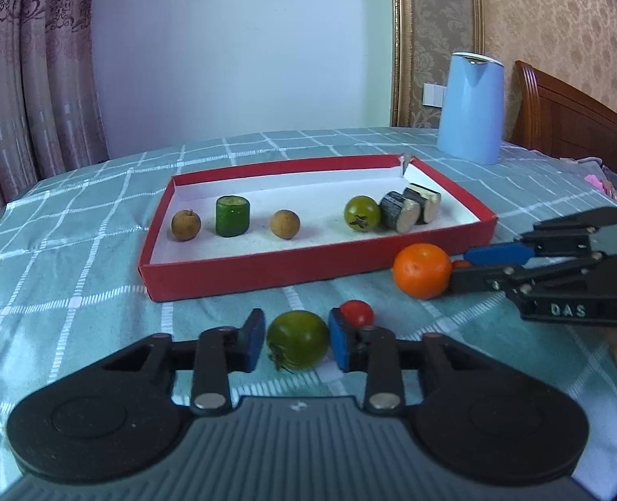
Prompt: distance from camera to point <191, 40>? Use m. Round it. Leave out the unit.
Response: 0.86

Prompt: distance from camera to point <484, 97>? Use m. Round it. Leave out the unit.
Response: 0.46

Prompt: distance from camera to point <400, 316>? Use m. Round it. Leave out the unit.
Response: 0.19

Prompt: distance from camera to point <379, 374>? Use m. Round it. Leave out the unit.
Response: 0.07

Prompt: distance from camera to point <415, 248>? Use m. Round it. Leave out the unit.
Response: 0.20

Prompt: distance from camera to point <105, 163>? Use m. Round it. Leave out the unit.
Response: 0.51

